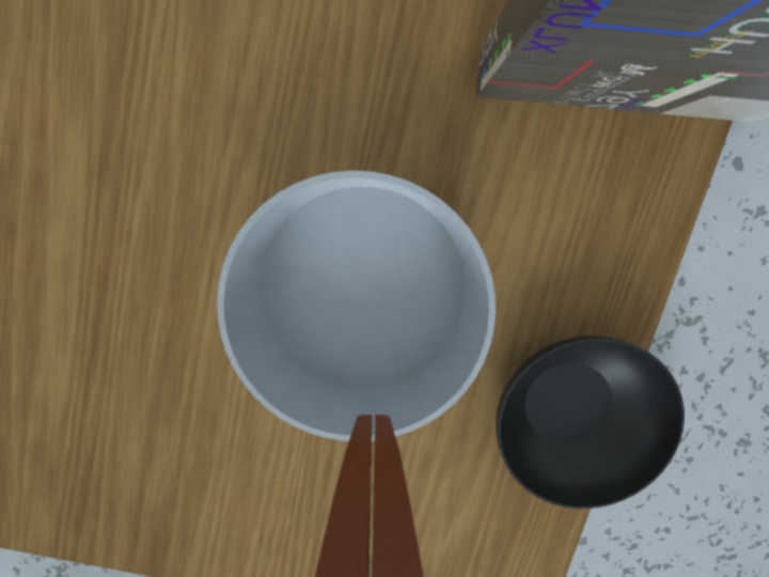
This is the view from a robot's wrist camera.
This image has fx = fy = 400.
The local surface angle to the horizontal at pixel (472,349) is 90 degrees.
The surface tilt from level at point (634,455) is 52 degrees.
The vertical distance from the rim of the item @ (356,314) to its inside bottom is 4.6 centimeters.
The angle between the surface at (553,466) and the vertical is 53 degrees.
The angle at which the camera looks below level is 79 degrees.
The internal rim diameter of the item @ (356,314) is 10.9 centimeters.
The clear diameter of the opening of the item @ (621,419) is 9.1 centimeters.
